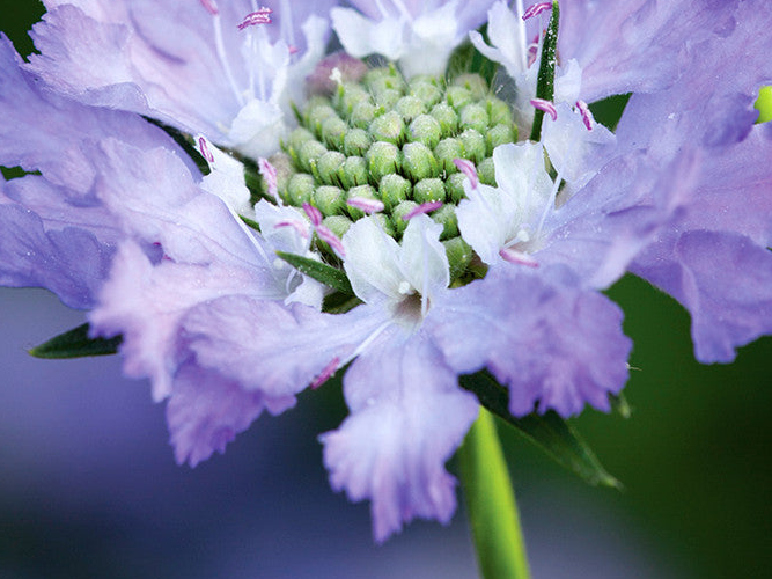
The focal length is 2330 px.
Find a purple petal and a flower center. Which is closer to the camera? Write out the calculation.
Purple petal: at (737, 288), depth ≈ 14.0 cm
Flower center: at (395, 148), depth ≈ 16.3 cm
Comparison: 14.0 < 16.3
Closer to the camera: purple petal
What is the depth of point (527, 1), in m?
0.168
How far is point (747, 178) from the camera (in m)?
0.141
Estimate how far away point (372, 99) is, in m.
0.169
